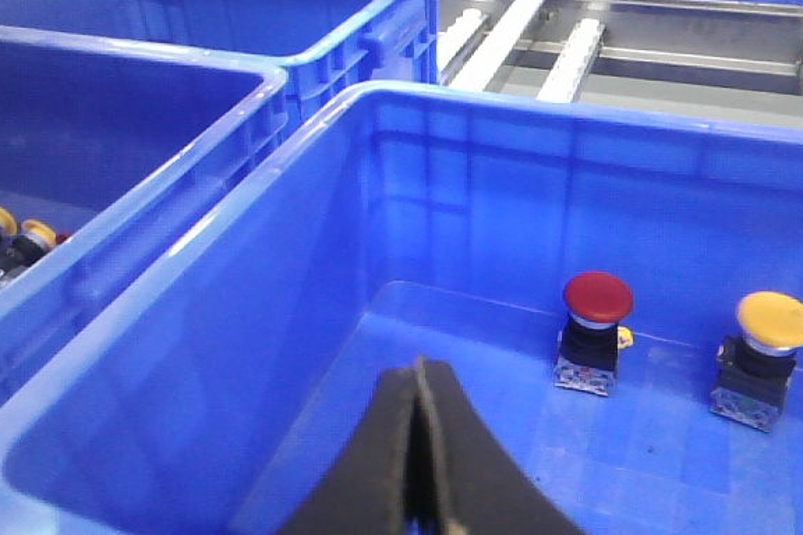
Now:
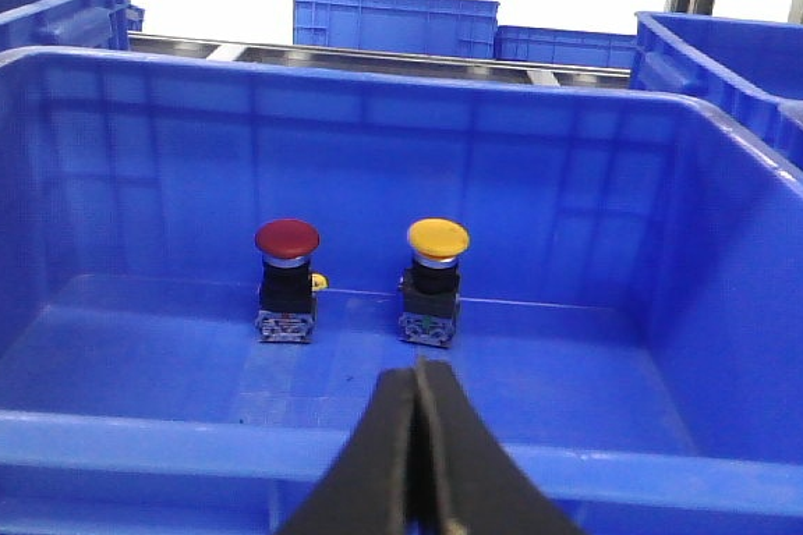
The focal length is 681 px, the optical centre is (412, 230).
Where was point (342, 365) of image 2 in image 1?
[644, 432]
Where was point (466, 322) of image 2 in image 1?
[794, 401]
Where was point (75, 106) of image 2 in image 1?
[401, 138]
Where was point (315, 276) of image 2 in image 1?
[621, 330]
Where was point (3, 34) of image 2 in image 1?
[337, 49]
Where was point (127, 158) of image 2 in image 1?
[442, 187]
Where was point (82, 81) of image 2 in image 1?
[409, 116]
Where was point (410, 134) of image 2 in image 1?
[755, 192]
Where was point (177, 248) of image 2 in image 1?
[480, 270]
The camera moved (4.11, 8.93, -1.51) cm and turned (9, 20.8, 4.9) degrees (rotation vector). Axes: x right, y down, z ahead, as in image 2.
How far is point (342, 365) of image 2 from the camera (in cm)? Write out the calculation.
In image 1: (644, 432)
Lens distortion: small
With the camera's turn undone = (644, 432) rotated by (-9, -20.8, -4.9) degrees = (415, 529)
Parallax in y = 529 - 365 = 164 px
Pixels from centre = 529 - 230 = 299 px
Depth = (focal length × move down - pixels from centre × move ahead) / parallax = (681 × 8.93 - 299 × (-1.51)) / 164 = (6081.33 - (-451.49)) / 164 = 6532.82 / 164 = 39.8 cm
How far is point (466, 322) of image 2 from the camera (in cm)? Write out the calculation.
In image 1: (794, 401)
Lens distortion: small
With the camera's turn undone = (794, 401) rotated by (-9, -20.8, -4.9) degrees = (539, 470)
Parallax in y = 470 - 322 = 148 px
Pixels from centre = 470 - 230 = 240 px
Depth = (focal length × move down - pixels from centre × move ahead) / parallax = (681 × 8.93 - 240 × (-1.51)) / 148 = (6081.33 - (-362.4)) / 148 = 6443.73 / 148 = 43.5 cm
